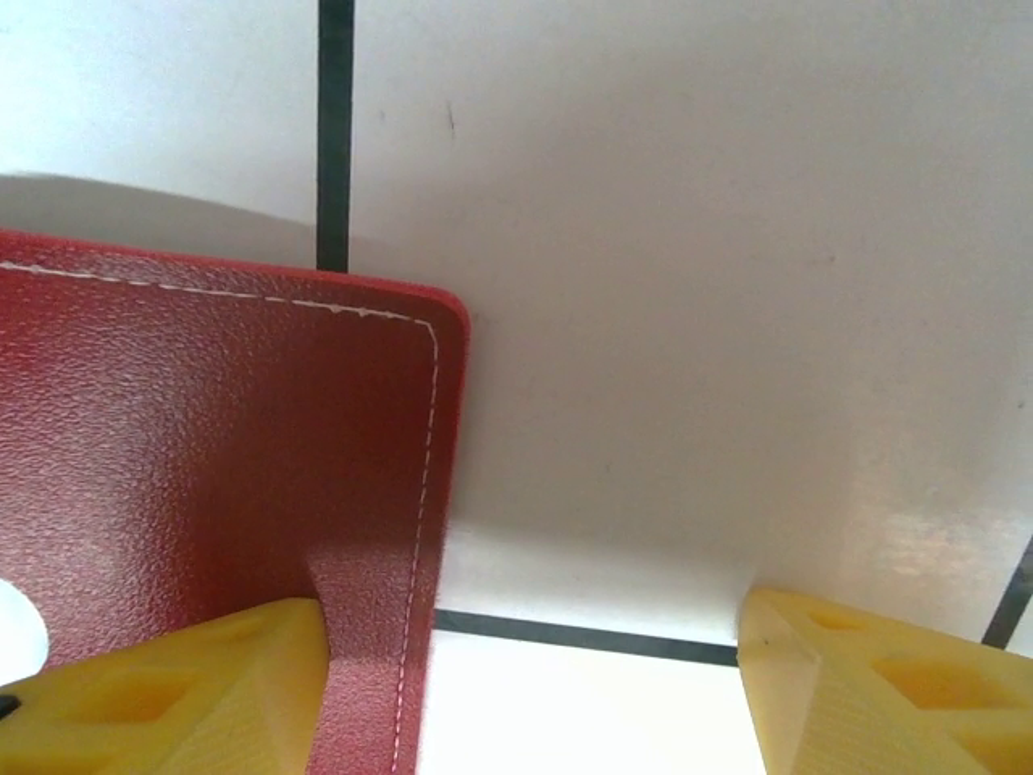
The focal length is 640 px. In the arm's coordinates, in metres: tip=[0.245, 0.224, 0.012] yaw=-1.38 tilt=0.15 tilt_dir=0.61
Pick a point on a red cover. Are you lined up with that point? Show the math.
Red cover: pixel (212, 454)
Spot straight below the gripper: (531, 616)
Offset right in the picture: about -0.042 m
Offset up in the picture: about 0.029 m
Picture right, in the arm's axes = (cos(yaw), sin(yaw)) = (cos(-1.38), sin(-1.38)) = (0.190, -0.982)
Picture up, in the arm's axes = (-sin(yaw), cos(yaw)) = (0.982, 0.190)
Move = offset right * picture right + offset up * picture up = -0.042 * (0.190, -0.982) + 0.029 * (0.982, 0.190) = (0.020, 0.047) m
Target = tip + move = (0.245, 0.224) + (0.020, 0.047) = (0.265, 0.271) m
Length of the move = sqrt(0.020^2 + 0.047^2) = 0.051 m
Lined up (within 0.02 m)? 0.051 >= 0.02, so no
